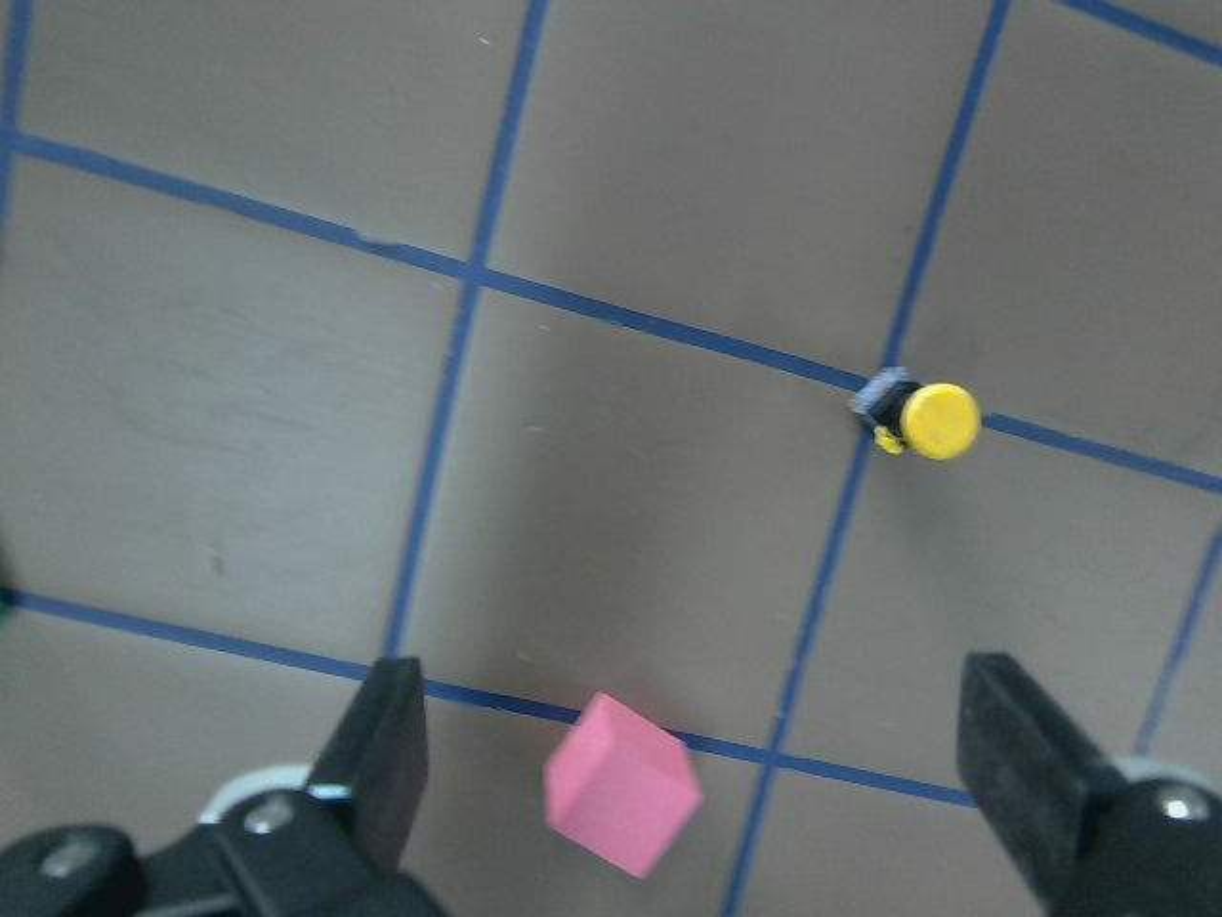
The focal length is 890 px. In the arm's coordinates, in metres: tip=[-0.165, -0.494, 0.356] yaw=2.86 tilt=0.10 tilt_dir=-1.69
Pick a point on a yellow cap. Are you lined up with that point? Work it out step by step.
Yellow cap: pixel (940, 419)
Spot straight below the gripper: (670, 455)
Gap right in the picture ≈ 0.132 m
Gap up in the picture ≈ 0.023 m
Picture right, in the arm's axes = (cos(yaw), sin(yaw)) = (cos(2.86), sin(2.86)) = (-0.961, 0.278)
Picture up, in the arm's axes = (-sin(yaw), cos(yaw)) = (-0.278, -0.961)
Move = gap right · picture right + gap up · picture up = 0.132 · (-0.961, 0.278) + 0.023 · (-0.278, -0.961) = (-0.133, 0.015) m
New position = tip + move = (-0.165, -0.494) + (-0.133, 0.015) = (-0.298, -0.479) m
Length of the move = √((-0.133)² + 0.015²) = 0.134 m
Lined up (within 0.02 m)? 0.134 ≥ 0.02, so no
